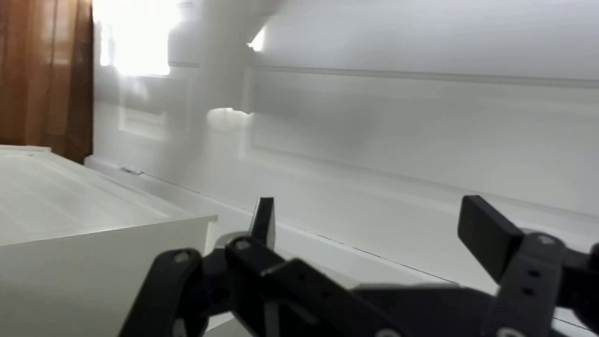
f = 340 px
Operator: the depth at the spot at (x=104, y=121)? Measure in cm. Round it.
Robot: It's roughly 119 cm from the lens.
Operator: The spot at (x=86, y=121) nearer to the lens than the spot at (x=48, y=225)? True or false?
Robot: False.
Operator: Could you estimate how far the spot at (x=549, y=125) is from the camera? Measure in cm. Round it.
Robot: Roughly 48 cm from the viewpoint.
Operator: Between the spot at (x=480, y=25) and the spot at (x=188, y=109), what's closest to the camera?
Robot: The closer one is the spot at (x=480, y=25).
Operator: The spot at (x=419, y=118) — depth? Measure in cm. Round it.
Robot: Close to 58 cm.
